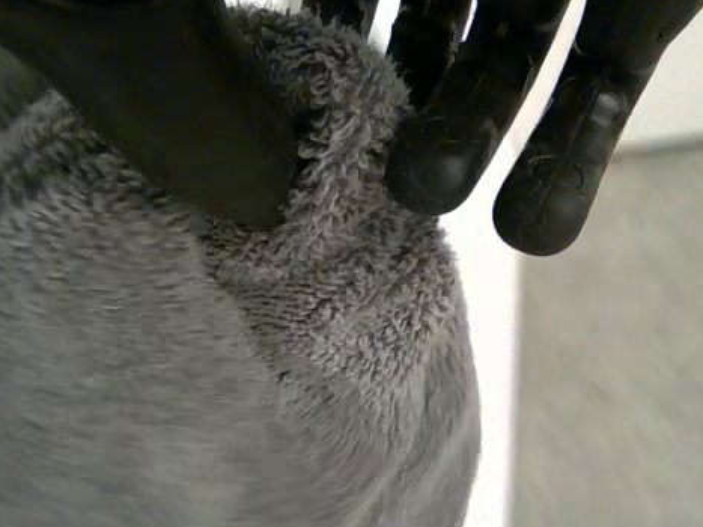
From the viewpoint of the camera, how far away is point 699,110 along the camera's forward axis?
74.1cm

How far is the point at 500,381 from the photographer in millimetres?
666

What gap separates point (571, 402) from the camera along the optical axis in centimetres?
67.9

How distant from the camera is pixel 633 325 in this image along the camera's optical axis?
0.69 metres

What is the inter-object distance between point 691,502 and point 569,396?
6.14 inches

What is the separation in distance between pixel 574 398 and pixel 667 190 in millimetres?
309

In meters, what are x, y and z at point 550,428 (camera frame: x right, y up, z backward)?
(0.226, -0.187, -0.675)

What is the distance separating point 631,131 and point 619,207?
0.338 feet

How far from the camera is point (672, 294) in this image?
69.4cm

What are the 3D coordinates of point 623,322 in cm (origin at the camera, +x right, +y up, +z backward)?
(32.3, -7.0, -70.1)

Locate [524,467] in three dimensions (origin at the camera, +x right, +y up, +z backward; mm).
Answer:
(193, -228, -663)

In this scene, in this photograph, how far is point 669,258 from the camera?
0.72m

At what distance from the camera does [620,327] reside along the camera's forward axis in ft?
2.30

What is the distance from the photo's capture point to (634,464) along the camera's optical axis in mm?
617

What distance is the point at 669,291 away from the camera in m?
0.70
